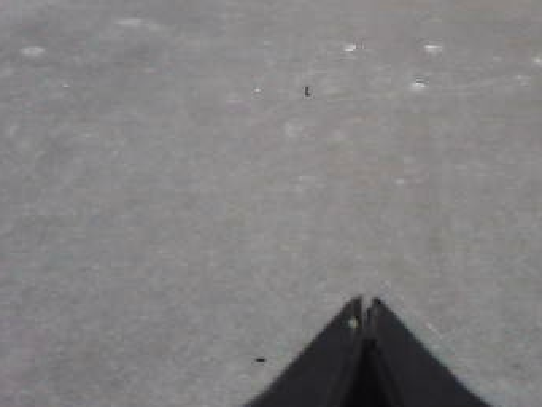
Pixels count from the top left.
- Please tell me the depth of the spot at pixel (533, 205) as seen from the camera. Reply in plain English.
- About 362 mm from the camera.
- Tell which is farther away: the spot at pixel (232, 18) or the spot at pixel (515, 183). Reply in plain English.
- The spot at pixel (232, 18) is the farther one.
- farther from camera: the spot at pixel (139, 156) than the spot at pixel (91, 229)?
- Yes.
- Work out how far the spot at pixel (301, 93) is from the camera's viewpoint. Reply in plain English.
- Estimated at 487 mm.
- Checking: how far is the spot at pixel (91, 229) from the spot at pixel (515, 183)? Reply in plain English.
- It's about 221 mm.
- Looking at this photo, what's the depth of the spot at pixel (525, 50)? Reply in plain English.
- That's 533 mm.
